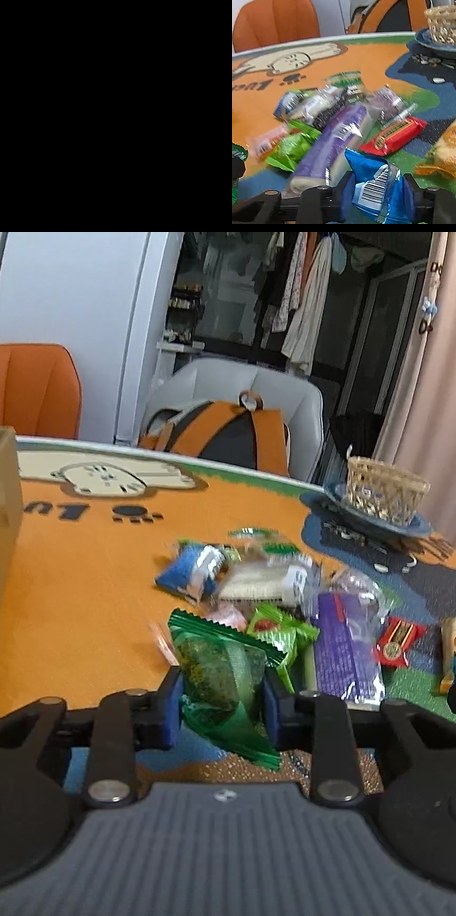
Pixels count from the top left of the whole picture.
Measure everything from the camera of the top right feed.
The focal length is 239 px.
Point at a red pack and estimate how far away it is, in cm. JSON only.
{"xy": [393, 135], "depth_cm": 23.6}
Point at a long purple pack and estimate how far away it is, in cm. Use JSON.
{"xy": [333, 143], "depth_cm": 22.0}
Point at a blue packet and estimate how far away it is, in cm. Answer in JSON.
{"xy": [380, 187], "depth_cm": 12.7}
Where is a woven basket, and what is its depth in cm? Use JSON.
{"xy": [455, 25], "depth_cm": 35.3}
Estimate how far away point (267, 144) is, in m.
0.25
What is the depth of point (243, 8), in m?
1.02
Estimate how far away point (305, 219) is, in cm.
7.1
